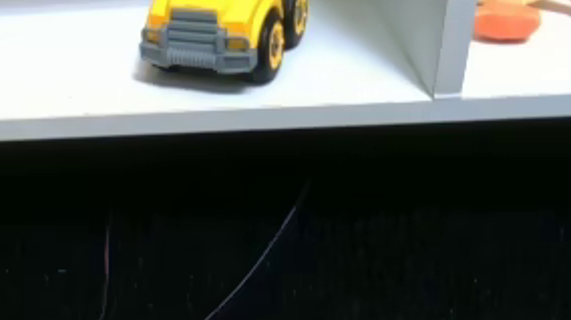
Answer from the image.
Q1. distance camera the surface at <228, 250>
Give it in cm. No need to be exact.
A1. Its depth is about 36 centimetres.

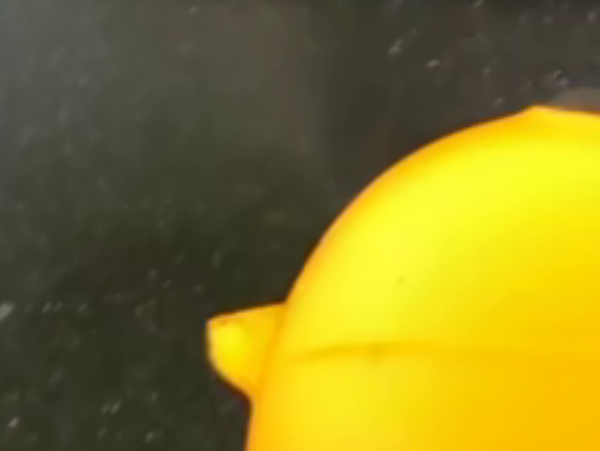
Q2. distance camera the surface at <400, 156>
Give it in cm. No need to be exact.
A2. Its depth is about 20 centimetres.

